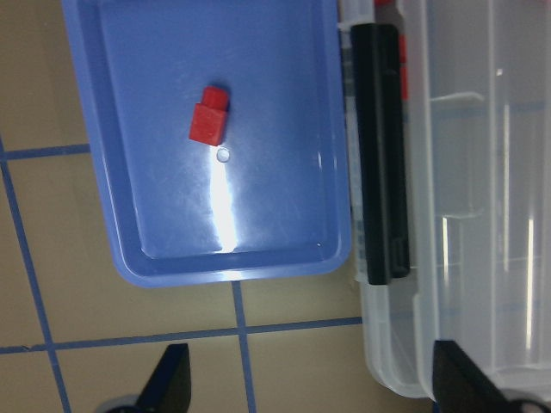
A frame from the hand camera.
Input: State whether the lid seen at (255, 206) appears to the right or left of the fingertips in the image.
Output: left
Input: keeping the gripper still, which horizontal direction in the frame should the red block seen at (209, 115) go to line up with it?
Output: right
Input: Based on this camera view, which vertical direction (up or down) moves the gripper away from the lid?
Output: down
